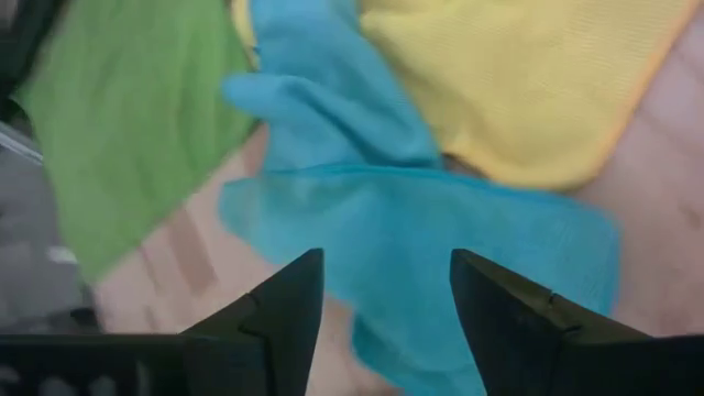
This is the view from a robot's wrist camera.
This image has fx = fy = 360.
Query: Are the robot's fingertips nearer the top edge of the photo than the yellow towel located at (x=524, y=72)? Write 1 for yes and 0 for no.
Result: 0.
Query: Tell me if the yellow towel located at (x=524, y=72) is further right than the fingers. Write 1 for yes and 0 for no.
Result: 1
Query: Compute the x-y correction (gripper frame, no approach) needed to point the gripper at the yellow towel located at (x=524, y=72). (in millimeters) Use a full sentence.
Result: The sideways and vertical offset from the gripper's axis to the yellow towel located at (x=524, y=72) is 78 millimeters right and 53 millimeters up.
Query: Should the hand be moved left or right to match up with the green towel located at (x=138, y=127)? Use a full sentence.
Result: Relative to my fingers, the green towel located at (x=138, y=127) is on my left.
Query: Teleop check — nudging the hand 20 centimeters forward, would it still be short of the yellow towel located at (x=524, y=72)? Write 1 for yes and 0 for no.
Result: 0
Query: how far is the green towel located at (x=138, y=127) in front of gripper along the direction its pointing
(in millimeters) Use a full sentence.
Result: The remaining forward travel before the fingers are even with the green towel located at (x=138, y=127) is 269 millimeters.
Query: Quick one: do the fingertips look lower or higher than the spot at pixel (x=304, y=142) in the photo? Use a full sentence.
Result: In the photo, the fingertips appear lower than the spot at pixel (x=304, y=142).
